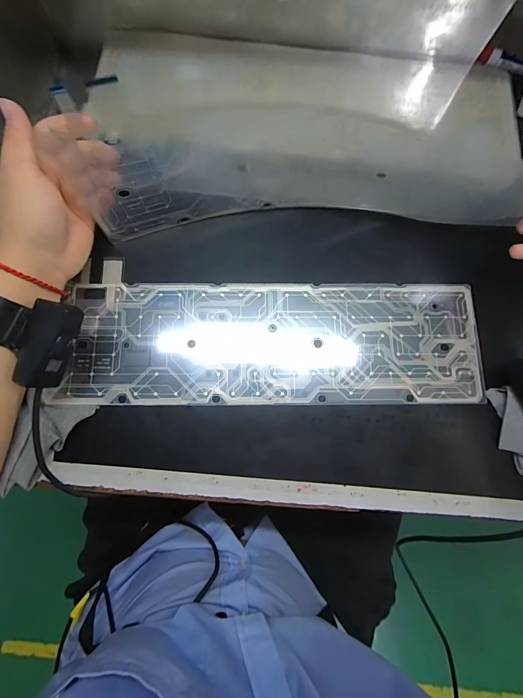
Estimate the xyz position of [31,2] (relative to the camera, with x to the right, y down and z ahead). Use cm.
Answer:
(-24.4, -36.7, 32.7)

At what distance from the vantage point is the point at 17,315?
254 millimetres

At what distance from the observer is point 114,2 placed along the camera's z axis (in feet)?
1.071

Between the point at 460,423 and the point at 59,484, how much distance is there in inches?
14.63

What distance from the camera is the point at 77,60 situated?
38.4cm

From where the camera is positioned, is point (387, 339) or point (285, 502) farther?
point (387, 339)

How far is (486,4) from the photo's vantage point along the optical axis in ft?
0.997

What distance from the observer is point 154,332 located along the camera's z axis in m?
0.319

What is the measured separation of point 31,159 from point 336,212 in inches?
10.85

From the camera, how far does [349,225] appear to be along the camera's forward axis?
13.46 inches

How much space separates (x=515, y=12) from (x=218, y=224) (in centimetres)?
47.2

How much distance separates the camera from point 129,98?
12.89 inches

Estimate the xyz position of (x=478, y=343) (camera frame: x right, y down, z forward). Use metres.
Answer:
(0.218, -0.006, 0.332)

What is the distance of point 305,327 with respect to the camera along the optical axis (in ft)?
1.074

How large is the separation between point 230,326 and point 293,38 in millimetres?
324

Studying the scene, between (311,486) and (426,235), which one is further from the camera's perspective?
(426,235)

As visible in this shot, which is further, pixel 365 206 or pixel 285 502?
pixel 365 206

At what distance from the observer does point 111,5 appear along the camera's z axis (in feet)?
1.081

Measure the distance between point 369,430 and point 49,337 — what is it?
290 mm

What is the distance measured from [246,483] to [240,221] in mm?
269

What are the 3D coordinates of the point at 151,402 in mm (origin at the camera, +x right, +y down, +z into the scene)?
(-105, 51, 307)
